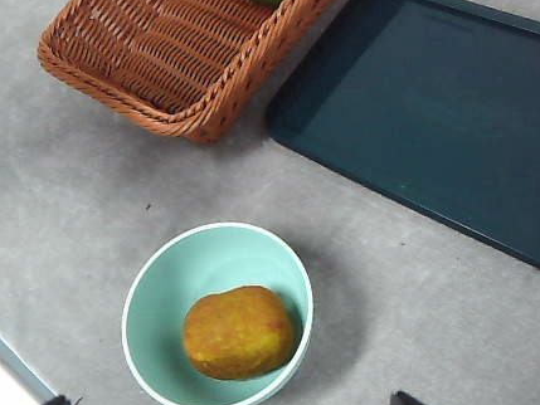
In reality, the small golden-brown oval fruit is 6.8 cm wide.
The small golden-brown oval fruit appears at a camera distance of 33.6 cm.
